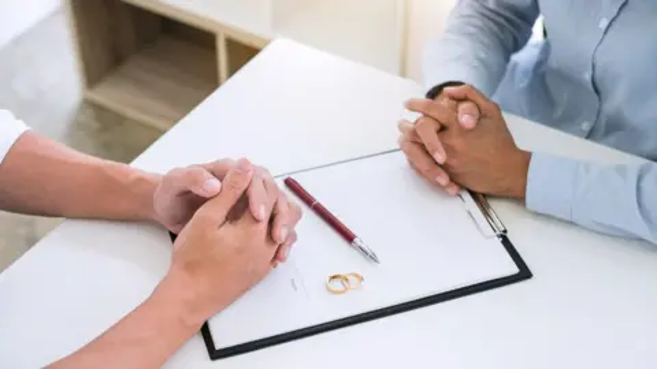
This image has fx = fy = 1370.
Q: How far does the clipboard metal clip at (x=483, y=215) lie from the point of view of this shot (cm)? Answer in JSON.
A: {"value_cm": 134.2}
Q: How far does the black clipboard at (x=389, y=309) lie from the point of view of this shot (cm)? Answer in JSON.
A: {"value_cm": 124.3}
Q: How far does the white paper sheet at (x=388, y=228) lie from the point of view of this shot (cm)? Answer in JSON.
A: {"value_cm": 131.9}
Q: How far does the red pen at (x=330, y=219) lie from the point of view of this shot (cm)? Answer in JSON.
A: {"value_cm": 132.0}
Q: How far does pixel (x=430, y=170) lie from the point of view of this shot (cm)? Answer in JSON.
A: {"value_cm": 137.0}
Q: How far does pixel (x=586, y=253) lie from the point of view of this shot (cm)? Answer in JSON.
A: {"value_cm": 131.1}
